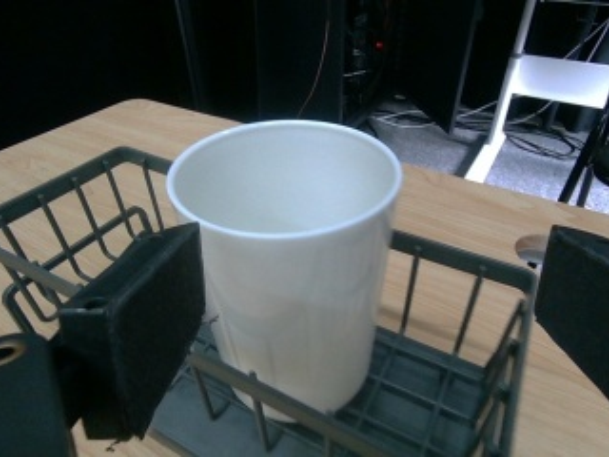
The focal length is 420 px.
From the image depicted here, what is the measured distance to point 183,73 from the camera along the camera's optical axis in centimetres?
140.9

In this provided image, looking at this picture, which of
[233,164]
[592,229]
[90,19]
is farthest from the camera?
[90,19]

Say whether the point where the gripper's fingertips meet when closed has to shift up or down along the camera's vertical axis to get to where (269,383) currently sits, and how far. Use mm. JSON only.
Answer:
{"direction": "down", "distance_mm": 49}

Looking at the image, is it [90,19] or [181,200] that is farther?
[90,19]

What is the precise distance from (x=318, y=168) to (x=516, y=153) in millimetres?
1793

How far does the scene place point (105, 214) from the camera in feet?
1.223

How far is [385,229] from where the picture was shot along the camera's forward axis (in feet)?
0.406

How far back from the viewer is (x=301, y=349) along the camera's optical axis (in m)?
0.135

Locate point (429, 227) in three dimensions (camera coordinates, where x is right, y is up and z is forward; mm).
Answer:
(106, 1, 346)

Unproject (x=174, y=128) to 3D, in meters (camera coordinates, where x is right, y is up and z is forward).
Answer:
(-0.158, 0.122, 0.512)

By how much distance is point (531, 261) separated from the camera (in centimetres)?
31.3

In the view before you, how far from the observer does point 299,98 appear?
58.15 inches

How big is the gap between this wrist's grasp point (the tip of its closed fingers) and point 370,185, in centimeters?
4.9

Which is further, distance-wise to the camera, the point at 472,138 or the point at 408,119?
the point at 408,119

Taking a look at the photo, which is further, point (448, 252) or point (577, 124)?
point (577, 124)

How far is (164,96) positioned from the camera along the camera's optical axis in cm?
146.3

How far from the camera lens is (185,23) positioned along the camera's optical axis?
4.285ft

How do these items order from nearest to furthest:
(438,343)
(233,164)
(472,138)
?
(233,164), (438,343), (472,138)

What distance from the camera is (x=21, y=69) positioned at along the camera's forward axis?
1048mm

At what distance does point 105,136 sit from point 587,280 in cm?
52.5

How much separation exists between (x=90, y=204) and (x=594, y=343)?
0.402 m

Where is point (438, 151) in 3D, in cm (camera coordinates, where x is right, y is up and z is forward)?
(57.4, 32.9, 173.5)

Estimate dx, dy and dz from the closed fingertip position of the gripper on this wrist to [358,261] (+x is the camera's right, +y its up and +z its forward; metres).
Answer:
(0.000, -0.003, 0.008)

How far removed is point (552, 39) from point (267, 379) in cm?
197.9

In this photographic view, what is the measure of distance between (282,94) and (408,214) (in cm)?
118.3

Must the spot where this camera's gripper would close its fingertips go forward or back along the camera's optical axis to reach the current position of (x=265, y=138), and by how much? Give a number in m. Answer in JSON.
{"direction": "forward", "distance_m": 0.051}

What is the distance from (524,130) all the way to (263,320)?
2.069 meters
